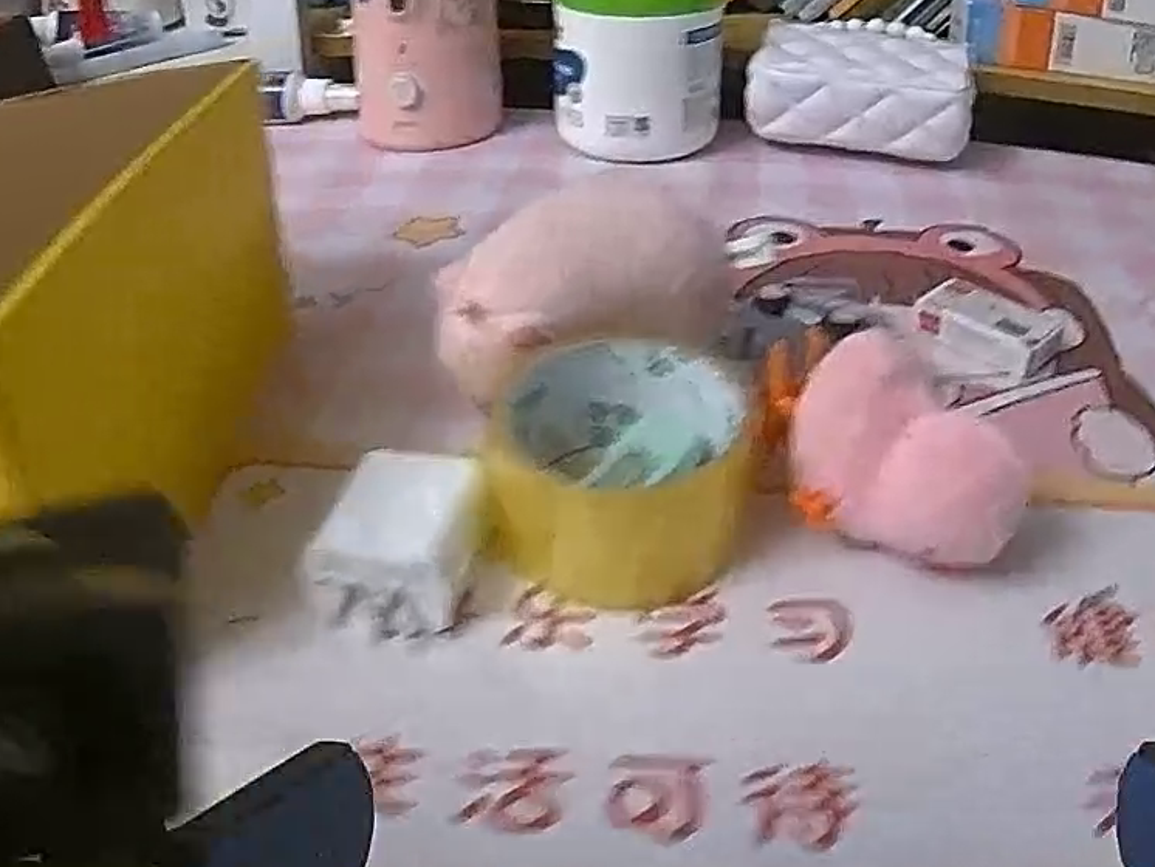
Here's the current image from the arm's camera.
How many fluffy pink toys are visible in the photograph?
Two
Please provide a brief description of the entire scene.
A cluttered tabletop holds soft pink toys, a wide roll of yellow tape, small white boxes and a large open yellow box at the left. Along the back stand a pink appliance-like container, a white tub with a green top and a quilted white case. Dark gripper tips are visible along the bottom edge.
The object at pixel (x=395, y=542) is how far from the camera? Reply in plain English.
The object at pixel (x=395, y=542) appears at a camera distance of 31.2 cm.
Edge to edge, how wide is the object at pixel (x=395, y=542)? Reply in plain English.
A gripper closing on the object at pixel (x=395, y=542) needs an opening of about 4.8 cm.
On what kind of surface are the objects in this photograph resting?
The objects rest on a pale pink and white mat printed with cartoon artwork and Chinese characters.
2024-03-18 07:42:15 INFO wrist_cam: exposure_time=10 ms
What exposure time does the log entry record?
The log entry records an exposure time of 10 ms.
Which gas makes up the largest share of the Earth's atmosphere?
Nitrogen
